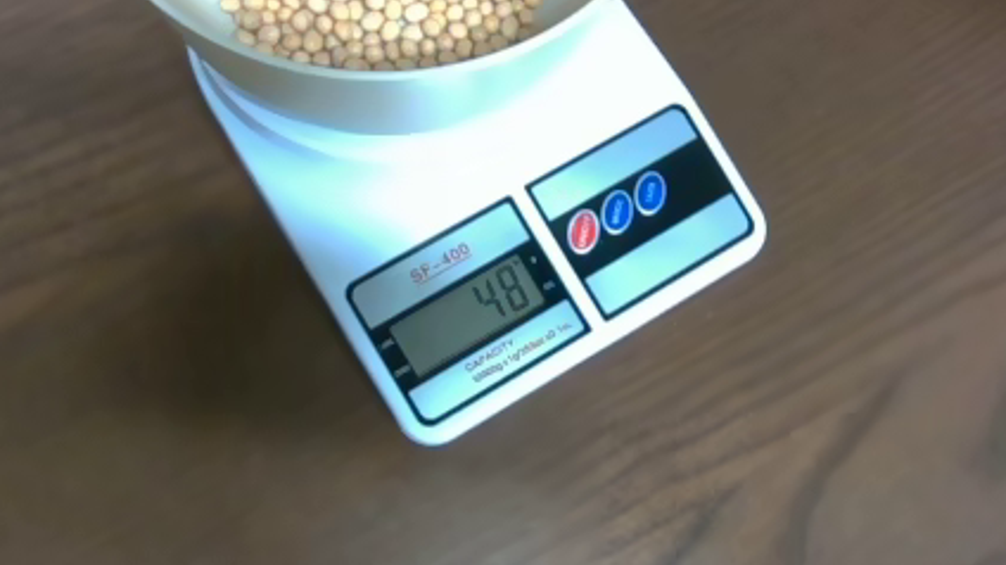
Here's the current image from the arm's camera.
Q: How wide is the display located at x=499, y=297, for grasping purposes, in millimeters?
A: 21 millimeters
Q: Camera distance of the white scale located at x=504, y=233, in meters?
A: 0.271 meters
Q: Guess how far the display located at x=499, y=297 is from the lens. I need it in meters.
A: 0.269 meters
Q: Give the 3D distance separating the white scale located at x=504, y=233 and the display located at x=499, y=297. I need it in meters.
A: 0.023 meters
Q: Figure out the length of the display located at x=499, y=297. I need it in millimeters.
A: 52 millimeters
